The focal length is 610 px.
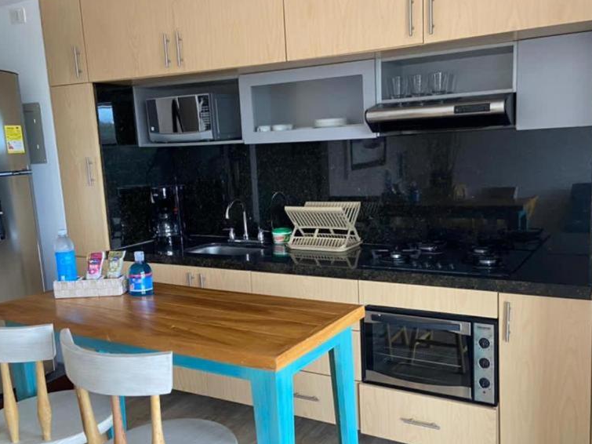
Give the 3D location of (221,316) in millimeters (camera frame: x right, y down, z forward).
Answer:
(-237, 301, 1920)

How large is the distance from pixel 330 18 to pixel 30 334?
5.97 ft

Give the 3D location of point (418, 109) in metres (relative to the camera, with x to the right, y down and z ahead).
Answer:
(0.53, -0.49, 2.65)

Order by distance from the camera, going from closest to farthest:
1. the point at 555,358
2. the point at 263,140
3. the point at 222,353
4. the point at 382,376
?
the point at 222,353
the point at 555,358
the point at 382,376
the point at 263,140

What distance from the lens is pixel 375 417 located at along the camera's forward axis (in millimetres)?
2723

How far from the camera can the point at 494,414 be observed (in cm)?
243

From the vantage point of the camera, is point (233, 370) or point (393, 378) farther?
point (393, 378)

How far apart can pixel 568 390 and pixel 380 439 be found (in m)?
0.94

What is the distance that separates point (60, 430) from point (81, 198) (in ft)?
6.62

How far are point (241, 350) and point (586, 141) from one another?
190 centimetres

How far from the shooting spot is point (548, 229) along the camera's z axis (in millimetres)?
2795

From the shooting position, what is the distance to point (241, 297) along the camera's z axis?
2.18 metres

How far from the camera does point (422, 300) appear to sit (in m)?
2.54

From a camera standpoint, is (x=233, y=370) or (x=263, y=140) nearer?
(x=233, y=370)

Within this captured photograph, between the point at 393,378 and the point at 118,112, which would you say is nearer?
the point at 393,378

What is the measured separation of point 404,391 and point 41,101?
2647 millimetres

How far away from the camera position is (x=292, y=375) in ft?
5.26

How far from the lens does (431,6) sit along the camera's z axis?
2.47m

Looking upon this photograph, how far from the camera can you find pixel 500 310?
238cm

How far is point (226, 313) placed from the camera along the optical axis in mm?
1957

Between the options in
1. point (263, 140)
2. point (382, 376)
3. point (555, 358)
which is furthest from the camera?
point (263, 140)

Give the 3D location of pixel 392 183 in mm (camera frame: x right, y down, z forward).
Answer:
(507, -199, 3200)

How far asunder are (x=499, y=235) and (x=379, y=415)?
103 centimetres
